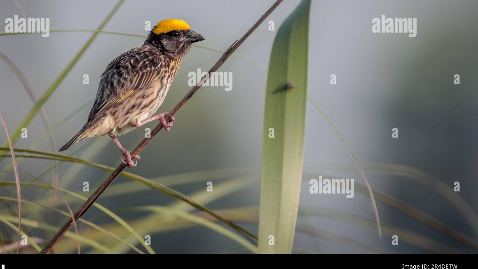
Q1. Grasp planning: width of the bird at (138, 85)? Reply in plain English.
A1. To fit around the bird at (138, 85), the fingers should spread 0.059 m.

